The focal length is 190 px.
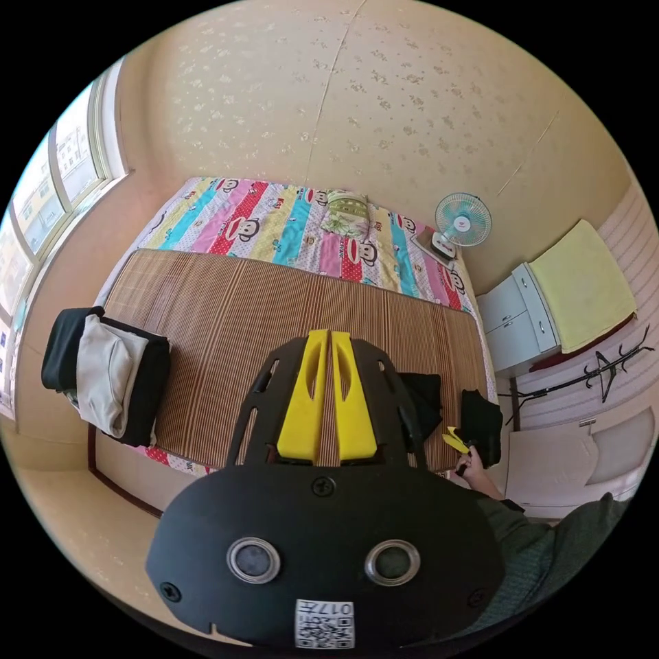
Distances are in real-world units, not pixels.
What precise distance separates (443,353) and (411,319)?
26.9 cm

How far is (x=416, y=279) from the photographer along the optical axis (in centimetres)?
118.8

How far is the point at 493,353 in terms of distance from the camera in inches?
74.54

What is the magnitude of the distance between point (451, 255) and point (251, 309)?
159.5 centimetres

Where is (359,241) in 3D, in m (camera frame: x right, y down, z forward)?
(0.184, -0.627, 1.197)

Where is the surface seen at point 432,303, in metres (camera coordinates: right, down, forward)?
(0.648, -0.207, 1.134)

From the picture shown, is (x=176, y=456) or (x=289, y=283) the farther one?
(x=289, y=283)

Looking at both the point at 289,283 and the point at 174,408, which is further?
the point at 289,283

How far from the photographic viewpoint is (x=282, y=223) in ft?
3.628

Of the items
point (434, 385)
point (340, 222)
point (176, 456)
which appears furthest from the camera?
point (340, 222)

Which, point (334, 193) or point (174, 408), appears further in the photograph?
point (334, 193)

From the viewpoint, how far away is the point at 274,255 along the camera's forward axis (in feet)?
3.239

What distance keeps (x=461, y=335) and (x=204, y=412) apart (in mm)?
1446

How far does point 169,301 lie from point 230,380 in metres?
0.535

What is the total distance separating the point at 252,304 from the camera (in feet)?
2.763

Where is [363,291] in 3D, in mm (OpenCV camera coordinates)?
(172, -238, 1027)

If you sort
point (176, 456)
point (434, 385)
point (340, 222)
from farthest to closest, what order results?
1. point (340, 222)
2. point (434, 385)
3. point (176, 456)

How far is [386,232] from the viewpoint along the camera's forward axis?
132.8cm

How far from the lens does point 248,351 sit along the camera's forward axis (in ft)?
2.490

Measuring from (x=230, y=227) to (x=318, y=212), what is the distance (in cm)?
62.2

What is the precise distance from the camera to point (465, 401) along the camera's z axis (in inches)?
34.80

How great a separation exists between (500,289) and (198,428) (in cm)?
315.5

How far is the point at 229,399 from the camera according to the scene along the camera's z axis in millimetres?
672
